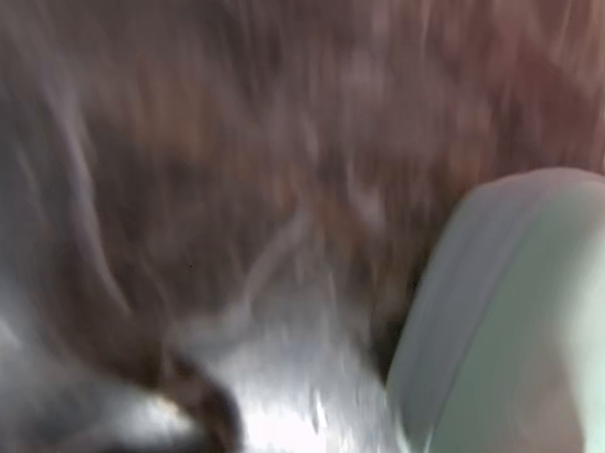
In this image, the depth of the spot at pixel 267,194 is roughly 9.4 cm.
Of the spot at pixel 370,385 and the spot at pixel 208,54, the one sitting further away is the spot at pixel 370,385.
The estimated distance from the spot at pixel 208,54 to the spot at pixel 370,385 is 8.3 cm.
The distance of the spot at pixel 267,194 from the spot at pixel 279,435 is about 5.8 cm.
